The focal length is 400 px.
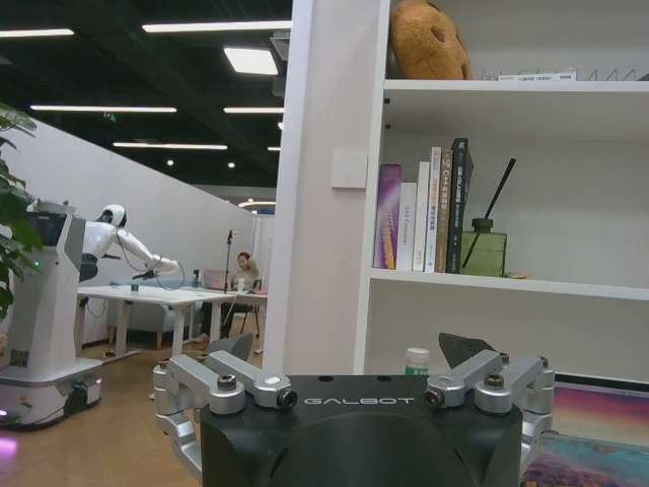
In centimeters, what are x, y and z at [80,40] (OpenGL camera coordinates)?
(-311.4, 265.7, -503.3)

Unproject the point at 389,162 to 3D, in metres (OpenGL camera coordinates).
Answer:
(0.156, 0.206, -0.956)

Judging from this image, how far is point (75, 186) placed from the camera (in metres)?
3.93

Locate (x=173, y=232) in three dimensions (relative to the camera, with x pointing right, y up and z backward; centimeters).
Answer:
(-207.5, 21.3, -545.2)

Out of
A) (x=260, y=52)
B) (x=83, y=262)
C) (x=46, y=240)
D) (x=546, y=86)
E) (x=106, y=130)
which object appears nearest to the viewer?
(x=546, y=86)

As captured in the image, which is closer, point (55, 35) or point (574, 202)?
point (574, 202)

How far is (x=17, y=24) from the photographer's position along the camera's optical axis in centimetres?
468.6

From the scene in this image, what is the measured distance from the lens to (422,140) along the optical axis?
0.94 metres

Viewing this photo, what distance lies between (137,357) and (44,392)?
169.9 centimetres

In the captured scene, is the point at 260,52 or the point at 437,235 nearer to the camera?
the point at 437,235

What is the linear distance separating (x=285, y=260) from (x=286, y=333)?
0.595 feet

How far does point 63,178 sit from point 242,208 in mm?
3365

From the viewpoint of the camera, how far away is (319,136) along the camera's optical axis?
1.00 m

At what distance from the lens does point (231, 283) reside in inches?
182.28

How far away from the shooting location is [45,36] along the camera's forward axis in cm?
515.1

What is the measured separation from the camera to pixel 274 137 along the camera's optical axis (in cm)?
654.1

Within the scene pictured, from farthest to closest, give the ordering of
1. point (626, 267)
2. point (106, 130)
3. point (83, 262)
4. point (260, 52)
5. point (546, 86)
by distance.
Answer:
point (106, 130) > point (260, 52) > point (83, 262) > point (626, 267) > point (546, 86)

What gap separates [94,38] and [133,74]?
1.51 metres

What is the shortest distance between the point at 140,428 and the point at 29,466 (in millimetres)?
586

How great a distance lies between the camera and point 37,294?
7.730ft

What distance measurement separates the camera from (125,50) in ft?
15.21

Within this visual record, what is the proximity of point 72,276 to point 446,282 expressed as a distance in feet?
8.39
